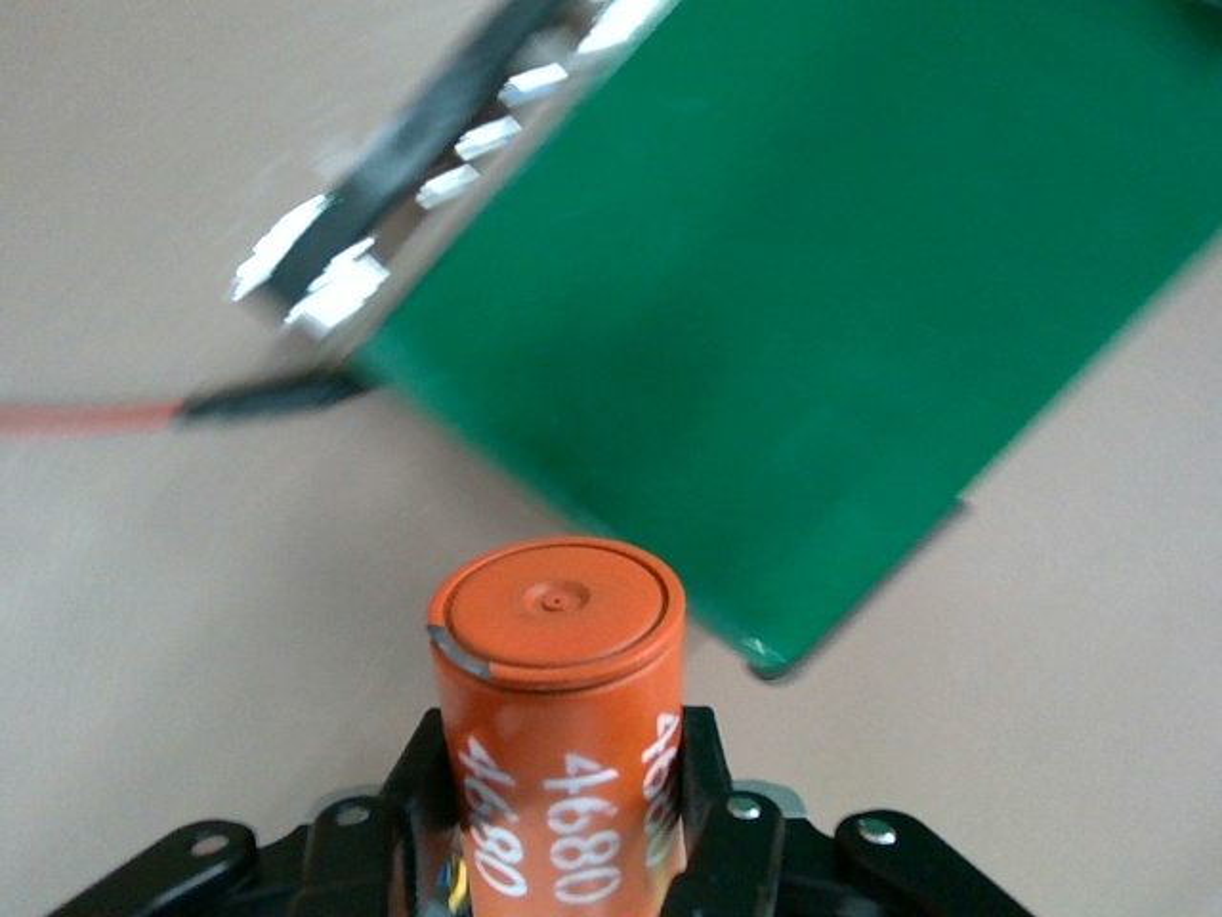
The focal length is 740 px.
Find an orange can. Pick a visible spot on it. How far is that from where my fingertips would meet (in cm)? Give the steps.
Where the fingertips would meet: at (570, 746), depth ≈ 16.4 cm
Orange can: at (558, 631), depth ≈ 11.4 cm
Ahead = object depth − fingertip depth = 11.4 − 16.4 = -5.0 cm
Right of the fingertips ≈ 0.1 cm
Down from the fingertips ≈ -3.7 cm
Straight-line distance = √(ahead² + right² + down²) = √((-5.0)² + 0.1² + (-3.7)²) = 6.2 cm
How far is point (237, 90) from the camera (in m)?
0.201
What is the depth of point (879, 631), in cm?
31.3
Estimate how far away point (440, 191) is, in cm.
16.5
